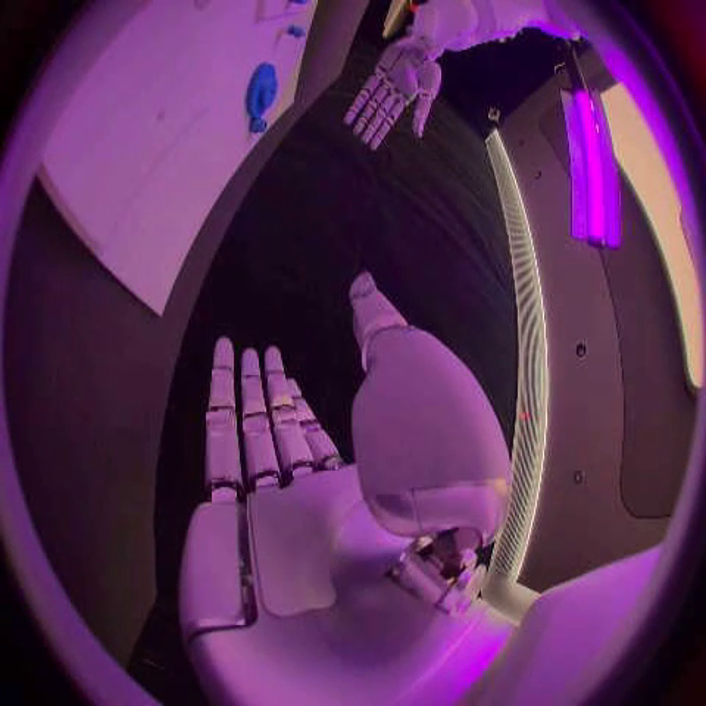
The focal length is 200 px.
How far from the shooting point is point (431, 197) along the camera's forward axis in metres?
0.98

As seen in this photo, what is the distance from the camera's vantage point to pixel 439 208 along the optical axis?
0.99 meters

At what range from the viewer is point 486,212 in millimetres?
1301

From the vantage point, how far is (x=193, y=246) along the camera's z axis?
0.20m

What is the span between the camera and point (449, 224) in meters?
1.01

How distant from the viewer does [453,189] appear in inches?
43.67
